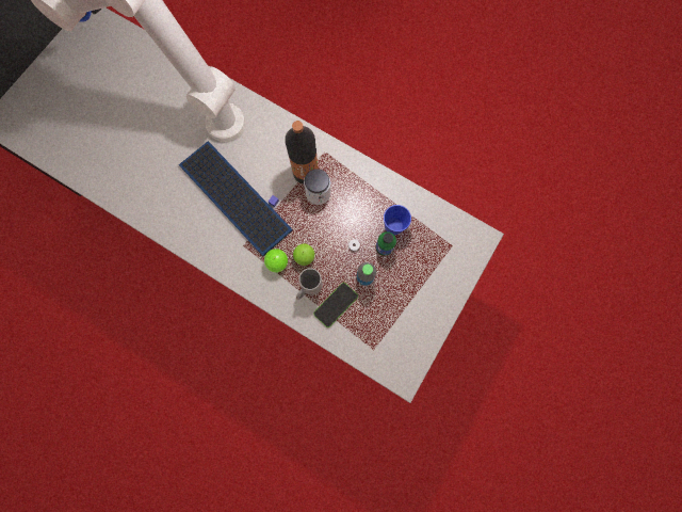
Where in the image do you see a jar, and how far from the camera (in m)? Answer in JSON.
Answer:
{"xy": [318, 187], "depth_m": 1.377}

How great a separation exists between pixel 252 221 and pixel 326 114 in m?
1.06

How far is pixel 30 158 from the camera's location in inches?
59.64

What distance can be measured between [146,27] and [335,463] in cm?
173.7

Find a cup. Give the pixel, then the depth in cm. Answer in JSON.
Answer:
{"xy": [396, 219], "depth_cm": 146.9}

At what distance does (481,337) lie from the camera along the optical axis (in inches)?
80.23

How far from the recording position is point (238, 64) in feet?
7.70

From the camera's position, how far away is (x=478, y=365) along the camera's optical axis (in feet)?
6.59

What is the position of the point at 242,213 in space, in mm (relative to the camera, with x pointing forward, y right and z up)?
(1460, -325, 139)

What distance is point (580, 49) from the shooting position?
7.807 ft

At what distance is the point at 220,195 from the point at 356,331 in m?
0.63

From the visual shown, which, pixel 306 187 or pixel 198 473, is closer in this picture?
pixel 306 187

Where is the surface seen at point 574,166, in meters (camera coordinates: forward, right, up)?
(2.228, 1.177, 0.448)

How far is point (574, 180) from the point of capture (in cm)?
221.2

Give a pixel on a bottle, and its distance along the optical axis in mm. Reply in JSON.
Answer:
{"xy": [386, 243], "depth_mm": 1349}

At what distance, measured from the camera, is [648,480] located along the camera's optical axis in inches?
75.08

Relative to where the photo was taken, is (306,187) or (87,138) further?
(87,138)

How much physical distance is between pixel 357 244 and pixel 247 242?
36.0cm

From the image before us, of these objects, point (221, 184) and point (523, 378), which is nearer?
point (221, 184)

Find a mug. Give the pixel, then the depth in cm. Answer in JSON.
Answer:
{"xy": [309, 282], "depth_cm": 142.1}

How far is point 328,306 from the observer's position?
4.591 ft
